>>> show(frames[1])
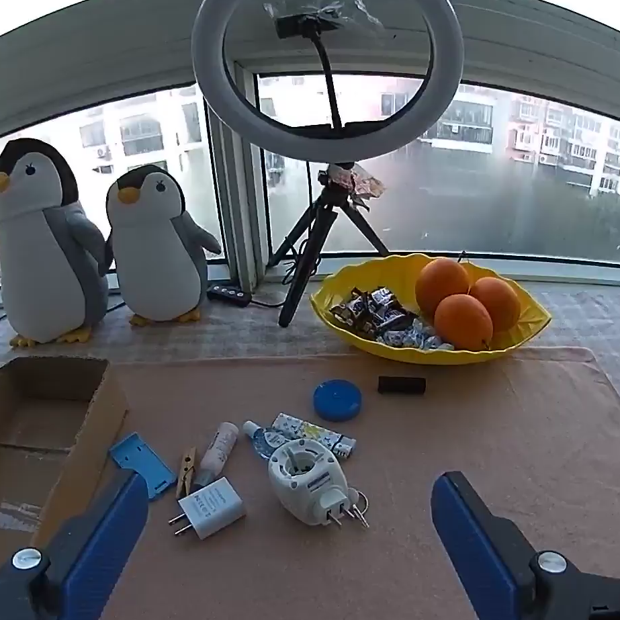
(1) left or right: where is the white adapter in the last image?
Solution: left
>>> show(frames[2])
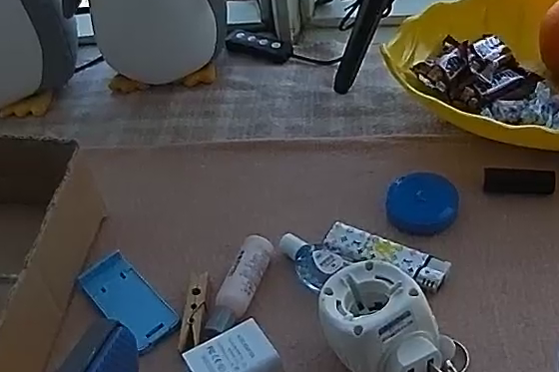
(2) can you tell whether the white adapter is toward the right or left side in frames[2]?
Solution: right
